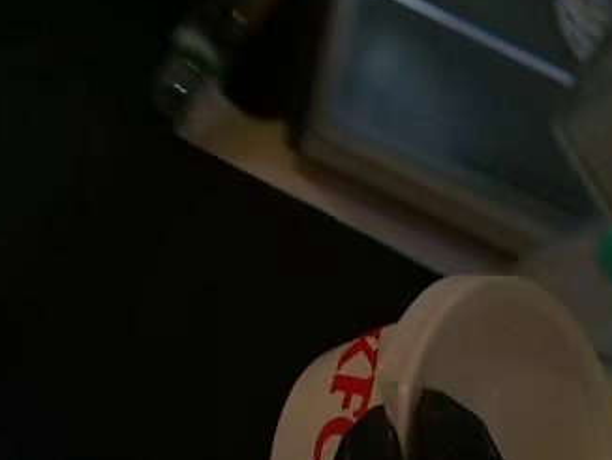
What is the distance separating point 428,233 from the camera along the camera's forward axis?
2.994ft

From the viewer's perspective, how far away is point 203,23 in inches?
37.52

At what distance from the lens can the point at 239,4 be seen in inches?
39.13

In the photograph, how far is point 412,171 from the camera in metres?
0.86

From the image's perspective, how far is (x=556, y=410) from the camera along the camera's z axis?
153 mm

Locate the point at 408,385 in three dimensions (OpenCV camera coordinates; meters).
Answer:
(0.015, 0.023, 0.108)

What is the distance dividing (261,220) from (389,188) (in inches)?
6.11

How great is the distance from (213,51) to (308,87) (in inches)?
7.44

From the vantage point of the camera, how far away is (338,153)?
2.911 ft

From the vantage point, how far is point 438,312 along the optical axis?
0.12 metres

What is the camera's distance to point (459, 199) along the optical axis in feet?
2.81

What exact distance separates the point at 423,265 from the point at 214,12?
405 millimetres

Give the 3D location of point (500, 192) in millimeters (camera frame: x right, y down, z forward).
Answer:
(215, -40, 840)

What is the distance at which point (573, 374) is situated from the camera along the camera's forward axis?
0.509ft

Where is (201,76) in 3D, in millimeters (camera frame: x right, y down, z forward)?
(-124, -181, 935)

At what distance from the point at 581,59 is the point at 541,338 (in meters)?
0.57

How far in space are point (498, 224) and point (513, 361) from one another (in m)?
0.73
